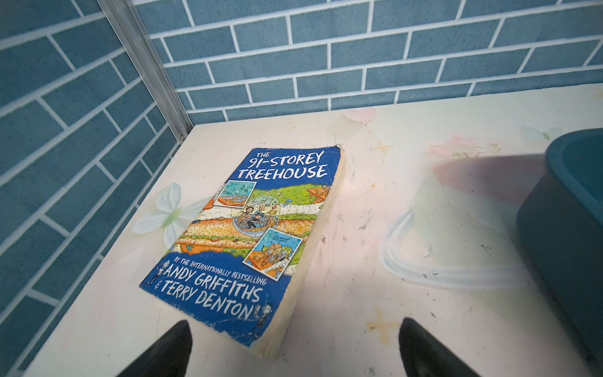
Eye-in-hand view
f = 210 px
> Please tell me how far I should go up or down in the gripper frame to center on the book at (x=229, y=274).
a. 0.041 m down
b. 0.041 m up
a
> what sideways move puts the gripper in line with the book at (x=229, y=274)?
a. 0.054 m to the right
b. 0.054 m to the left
b
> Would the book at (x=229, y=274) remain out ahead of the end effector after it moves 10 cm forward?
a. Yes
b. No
b
